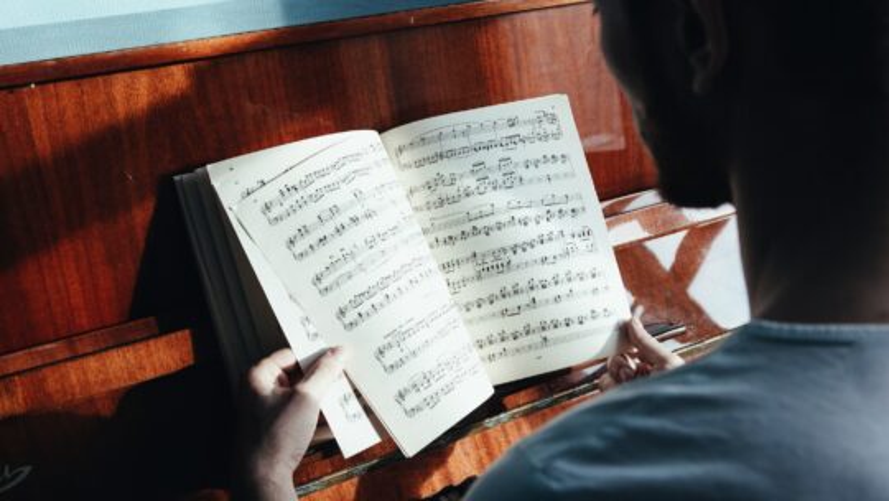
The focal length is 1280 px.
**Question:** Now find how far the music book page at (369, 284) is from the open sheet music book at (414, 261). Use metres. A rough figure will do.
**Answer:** The Euclidean distance from the open sheet music book at (414, 261) to the music book page at (369, 284) measures 0.06 m.

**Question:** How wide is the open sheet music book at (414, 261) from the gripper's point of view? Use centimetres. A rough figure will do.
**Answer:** The open sheet music book at (414, 261) is roughly 42 cm across.

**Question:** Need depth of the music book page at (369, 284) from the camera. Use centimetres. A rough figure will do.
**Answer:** The estimated depth of the music book page at (369, 284) from the camera is 127 cm.

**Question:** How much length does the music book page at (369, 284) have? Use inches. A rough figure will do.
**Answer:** End to end, the music book page at (369, 284) spans about 12 in.

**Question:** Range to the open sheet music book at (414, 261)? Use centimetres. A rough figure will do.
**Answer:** The open sheet music book at (414, 261) has a depth from the camera of 130 cm.

